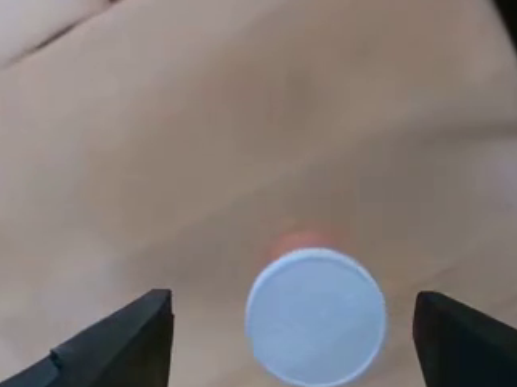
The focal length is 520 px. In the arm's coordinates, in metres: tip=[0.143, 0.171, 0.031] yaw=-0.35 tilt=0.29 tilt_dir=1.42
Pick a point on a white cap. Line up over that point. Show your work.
White cap: pixel (315, 302)
Where the gripper would land: (305, 317)
Offset right in the picture ≈ 0.001 m
Offset up in the picture ≈ 0.006 m
Picture right, in the arm's axes = (cos(yaw), sin(yaw)) = (cos(-0.35), sin(-0.35)) = (0.939, -0.343)
Picture up, in the arm's axes = (-sin(yaw), cos(yaw)) = (0.343, 0.939)
Move = offset right × picture right + offset up × picture up = 0.001 × (0.939, -0.343) + 0.006 × (0.343, 0.939) = (0.003, 0.005) m
Target = tip + move = (0.143, 0.171) + (0.003, 0.005) = (0.146, 0.176) m
Length of the move = √(0.003² + 0.005²) = 0.006 m
Already lined up (within 0.02 m)? 0.006 < 0.02, so yes
